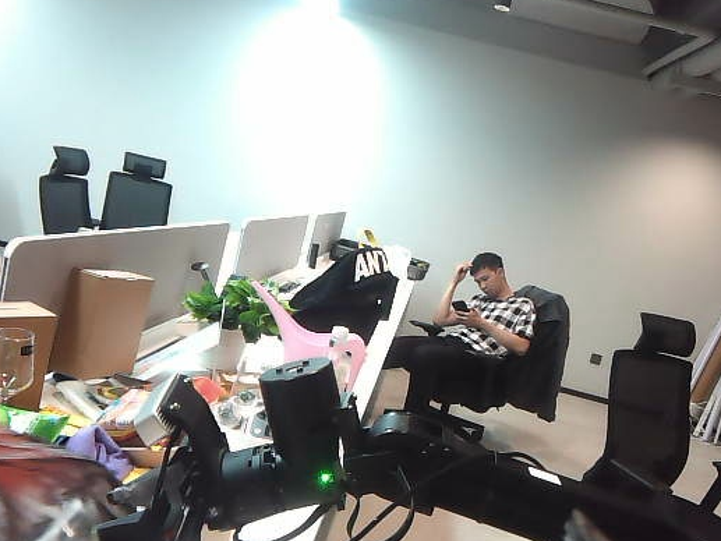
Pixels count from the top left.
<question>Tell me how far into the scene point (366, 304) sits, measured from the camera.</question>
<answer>2176 millimetres.</answer>
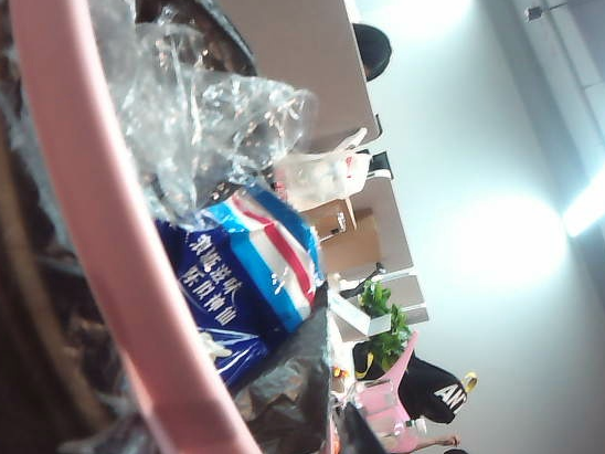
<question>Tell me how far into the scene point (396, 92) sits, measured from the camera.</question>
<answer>5362 millimetres.</answer>
